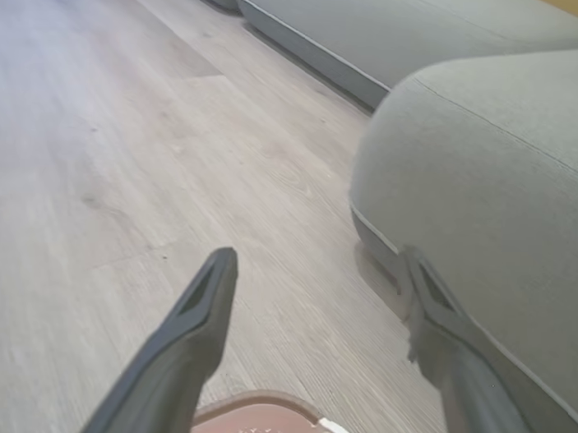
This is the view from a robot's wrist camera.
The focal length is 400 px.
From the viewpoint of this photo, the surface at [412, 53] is 99.4 cm away.
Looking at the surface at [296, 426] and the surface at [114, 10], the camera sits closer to the surface at [296, 426].
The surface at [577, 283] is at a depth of 38.8 cm.
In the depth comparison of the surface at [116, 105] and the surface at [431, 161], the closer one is the surface at [431, 161].
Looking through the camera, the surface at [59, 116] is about 97.0 cm away.
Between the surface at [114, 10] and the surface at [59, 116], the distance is 85.0 cm.
